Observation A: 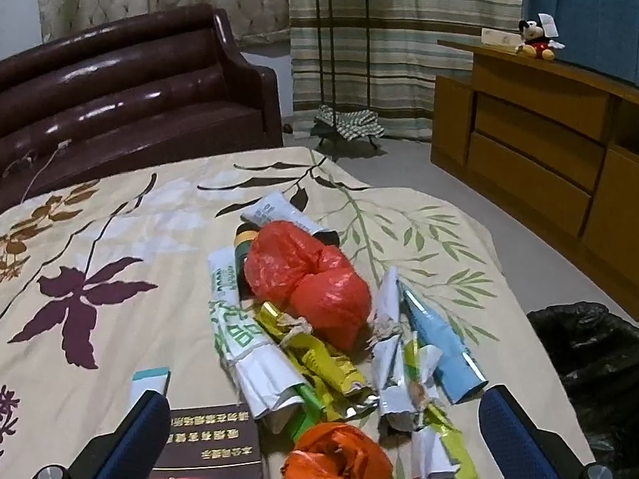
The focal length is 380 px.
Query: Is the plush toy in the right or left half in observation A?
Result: right
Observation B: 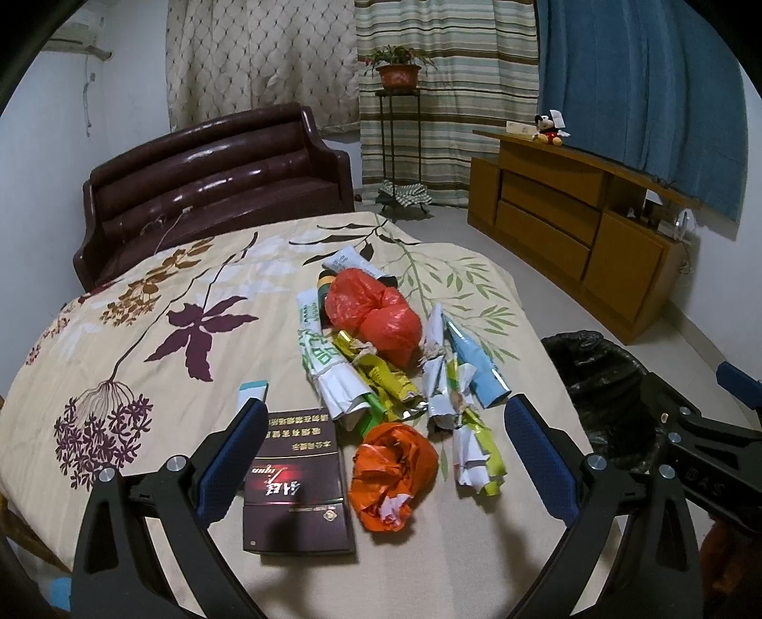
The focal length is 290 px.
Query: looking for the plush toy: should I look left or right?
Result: right
